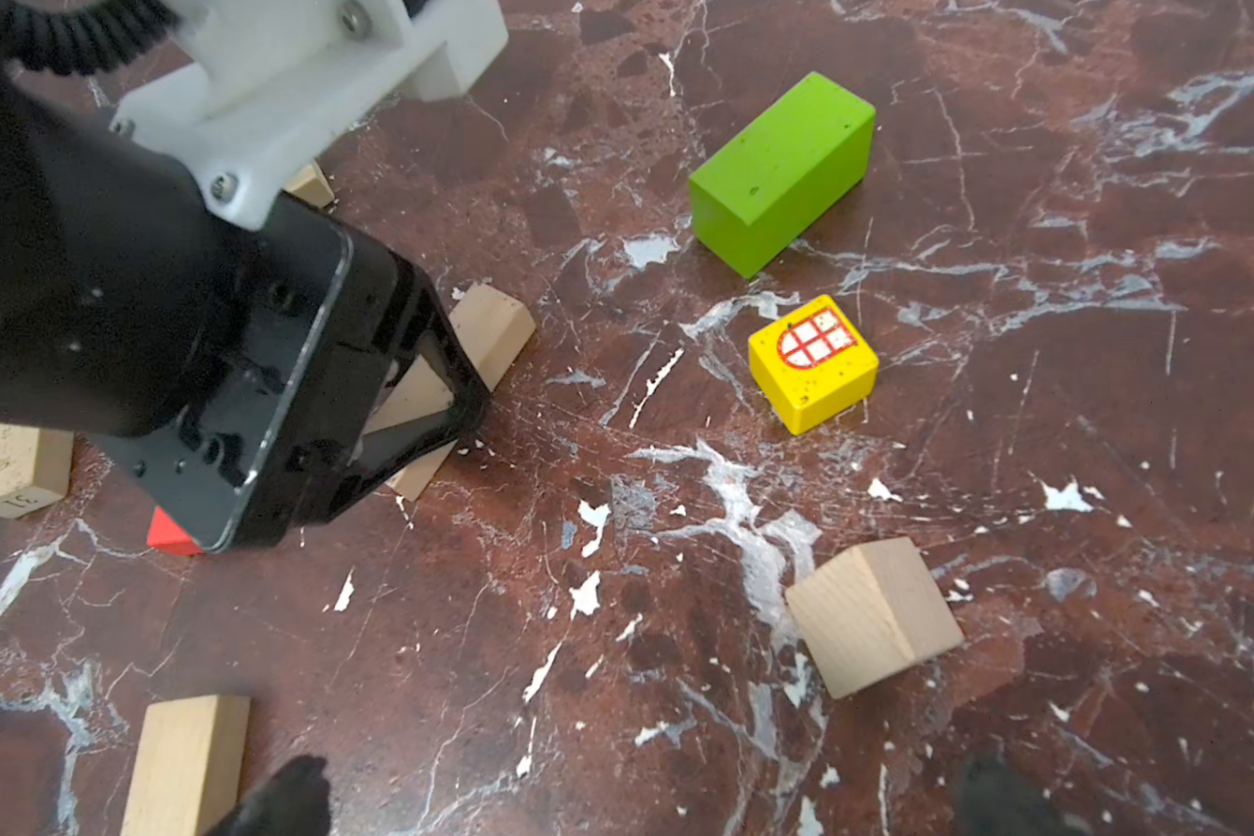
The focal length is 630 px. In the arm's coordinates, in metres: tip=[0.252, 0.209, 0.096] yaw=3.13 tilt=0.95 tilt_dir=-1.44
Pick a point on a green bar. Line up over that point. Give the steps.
Green bar: pixel (786, 169)
Spot straight below the gripper: (694, 778)
Gap right in the picture ≈ 0.043 m
Gap up in the picture ≈ 0.169 m
Picture right, in the arm's axes = (cos(yaw), sin(yaw)) = (cos(3.13), sin(3.13)) = (-1.000, 0.012)
Picture up, in the arm's axes = (-sin(yaw), cos(yaw)) = (-0.012, -1.000)
Move = gap right × picture right + gap up × picture up = 0.043 × (-1.000, 0.012) + 0.169 × (-0.012, -1.000) = (-0.045, -0.168) m
New position = tip + move = (0.252, 0.209) + (-0.045, -0.168) = (0.207, 0.041) m
Distance to move = √((-0.045)² + (-0.168)²) = 0.174 m
Lined up before moving (within 0.02 m)? 0.174 ≥ 0.02, so no
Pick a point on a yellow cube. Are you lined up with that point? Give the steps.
Yellow cube: pixel (811, 357)
Spot straight below the gripper: (694, 778)
Gap right in the picture ≈ 0.044 m
Gap up in the picture ≈ 0.107 m
Picture right, in the arm's axes = (cos(yaw), sin(yaw)) = (cos(3.13), sin(3.13)) = (-1.000, 0.012)
Picture up, in the arm's axes = (-sin(yaw), cos(yaw)) = (-0.012, -1.000)
Move = gap right × picture right + gap up × picture up = 0.044 × (-1.000, 0.012) + 0.107 × (-0.012, -1.000) = (-0.045, -0.106) m
New position = tip + move = (0.252, 0.209) + (-0.045, -0.106) = (0.207, 0.103) m
Distance to move = √((-0.045)² + (-0.106)²) = 0.115 m
Lined up (within 0.02 m)? 0.115 ≥ 0.02, so no
